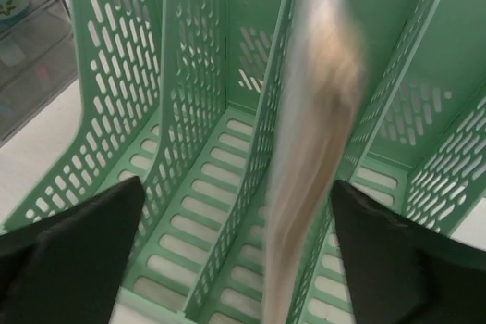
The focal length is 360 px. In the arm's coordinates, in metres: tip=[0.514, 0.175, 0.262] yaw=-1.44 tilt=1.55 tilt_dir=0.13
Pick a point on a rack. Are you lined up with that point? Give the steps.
Rack: at (196, 87)
Spot straight below the gripper: (225, 320)
Gap right in the picture ≈ -0.039 m
Gap up in the picture ≈ 0.179 m
Picture right, in the arm's axes = (cos(yaw), sin(yaw)) = (cos(-1.44), sin(-1.44)) = (0.130, -0.991)
Picture up, in the arm's axes = (-sin(yaw), cos(yaw)) = (0.991, 0.130)
Move = gap right · picture right + gap up · picture up = -0.039 · (0.130, -0.991) + 0.179 · (0.991, 0.130) = (0.172, 0.062) m
New position = tip + move = (0.514, 0.175) + (0.172, 0.062) = (0.686, 0.237) m
Length of the move = √(0.172² + 0.062²) = 0.183 m
Lined up (within 0.02 m)? 0.183 ≥ 0.02, so no
